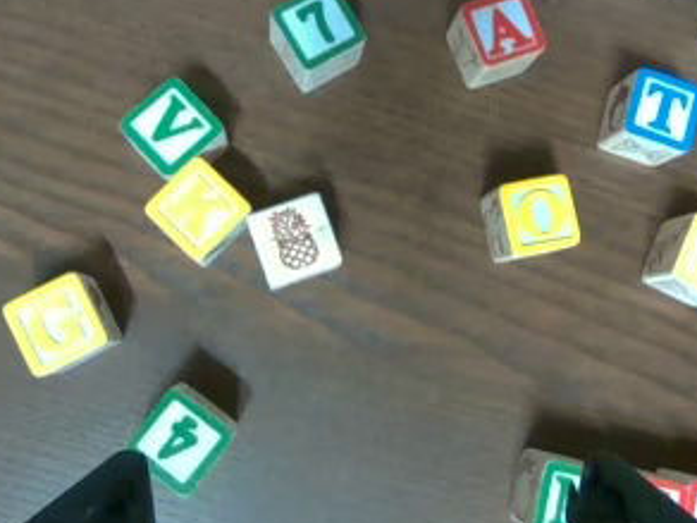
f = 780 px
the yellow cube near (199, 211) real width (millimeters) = 33
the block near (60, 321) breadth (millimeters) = 36
